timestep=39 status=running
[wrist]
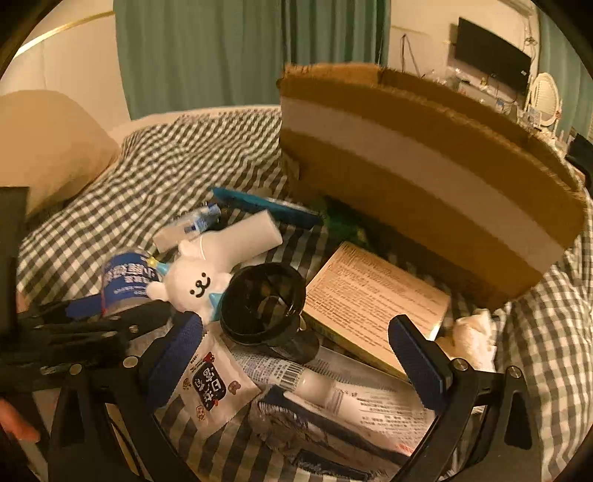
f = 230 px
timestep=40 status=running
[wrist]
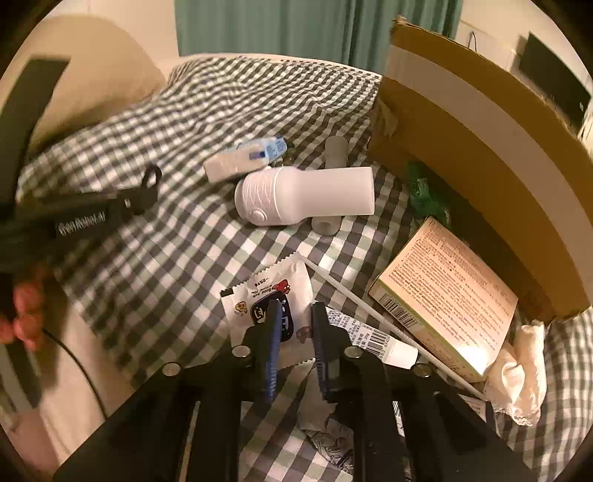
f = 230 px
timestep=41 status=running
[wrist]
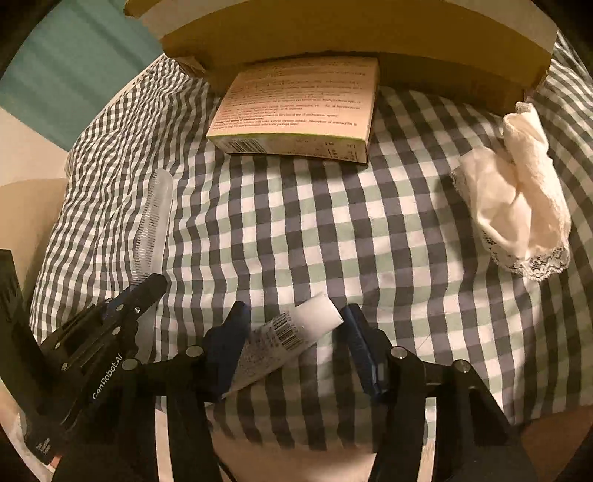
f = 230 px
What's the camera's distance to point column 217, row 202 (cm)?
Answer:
The depth is 15.3 cm.
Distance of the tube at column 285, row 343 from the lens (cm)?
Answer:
Estimated at 10.6 cm.
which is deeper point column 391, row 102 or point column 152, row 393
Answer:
Point column 391, row 102 is further.
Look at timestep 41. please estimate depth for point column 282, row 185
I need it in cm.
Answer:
Approximately 13.9 cm.
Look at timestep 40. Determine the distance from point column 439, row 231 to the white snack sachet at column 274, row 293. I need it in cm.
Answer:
Estimated: 12.2 cm.
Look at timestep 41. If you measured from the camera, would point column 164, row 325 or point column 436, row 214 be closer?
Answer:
Point column 436, row 214 is nearer the lens.
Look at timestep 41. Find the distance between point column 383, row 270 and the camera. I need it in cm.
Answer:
Maybe 10.8 cm.
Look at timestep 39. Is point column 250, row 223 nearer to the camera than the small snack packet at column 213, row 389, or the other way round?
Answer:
The small snack packet at column 213, row 389, I think.
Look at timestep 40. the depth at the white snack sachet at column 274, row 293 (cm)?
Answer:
Maybe 13.0 cm.
